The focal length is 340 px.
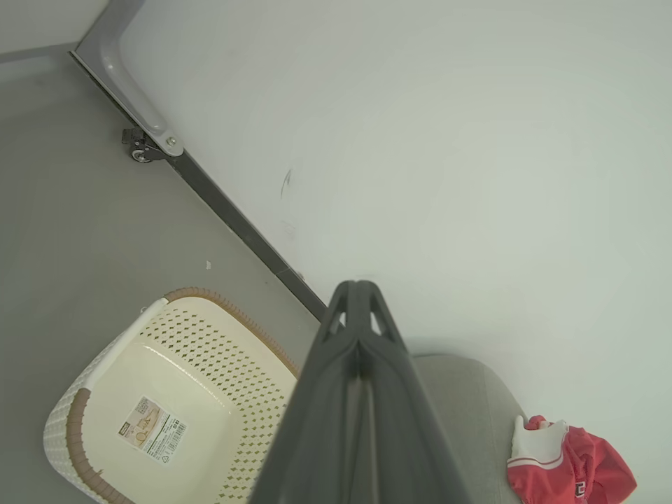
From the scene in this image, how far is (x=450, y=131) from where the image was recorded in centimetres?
51.2

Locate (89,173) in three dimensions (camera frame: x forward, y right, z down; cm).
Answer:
(52.2, -36.4, -11.7)

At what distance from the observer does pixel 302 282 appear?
767 mm

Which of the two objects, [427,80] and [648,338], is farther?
[648,338]

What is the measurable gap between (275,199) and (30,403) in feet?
1.44

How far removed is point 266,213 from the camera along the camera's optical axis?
26.68 inches

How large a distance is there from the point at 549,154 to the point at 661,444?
96.5 centimetres

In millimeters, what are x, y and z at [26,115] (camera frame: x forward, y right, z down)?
(474, -425, -187)

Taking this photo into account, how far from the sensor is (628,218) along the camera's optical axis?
1.722 ft

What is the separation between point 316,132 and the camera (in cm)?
56.0

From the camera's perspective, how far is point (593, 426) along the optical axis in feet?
2.85

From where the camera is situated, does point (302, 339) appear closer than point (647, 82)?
No

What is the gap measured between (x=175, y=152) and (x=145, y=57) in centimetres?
15.1

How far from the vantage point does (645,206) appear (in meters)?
0.51

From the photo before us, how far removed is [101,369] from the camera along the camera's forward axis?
0.31m

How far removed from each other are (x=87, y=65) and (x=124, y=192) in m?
0.19

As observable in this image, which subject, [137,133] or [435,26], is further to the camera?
[137,133]

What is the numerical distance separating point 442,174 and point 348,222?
0.19 meters

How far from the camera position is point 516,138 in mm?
496

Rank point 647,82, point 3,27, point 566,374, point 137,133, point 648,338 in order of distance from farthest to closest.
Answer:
point 566,374
point 648,338
point 137,133
point 647,82
point 3,27

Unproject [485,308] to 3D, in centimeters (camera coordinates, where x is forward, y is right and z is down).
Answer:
(70.4, 31.4, 11.9)

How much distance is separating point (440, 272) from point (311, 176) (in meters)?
0.32

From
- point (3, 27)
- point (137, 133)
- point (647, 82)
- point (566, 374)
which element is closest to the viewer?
point (3, 27)
